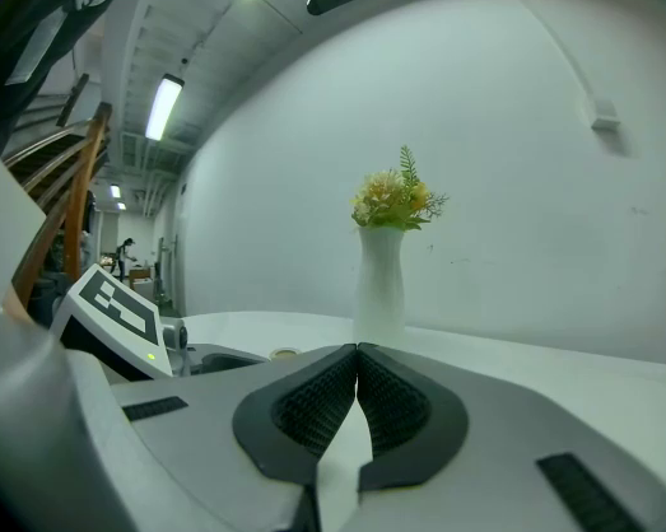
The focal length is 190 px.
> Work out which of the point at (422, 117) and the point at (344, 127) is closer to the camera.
The point at (422, 117)
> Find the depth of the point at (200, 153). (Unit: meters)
1.852 m
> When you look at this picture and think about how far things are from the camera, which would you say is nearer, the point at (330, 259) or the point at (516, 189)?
The point at (516, 189)
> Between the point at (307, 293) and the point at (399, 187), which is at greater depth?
The point at (307, 293)
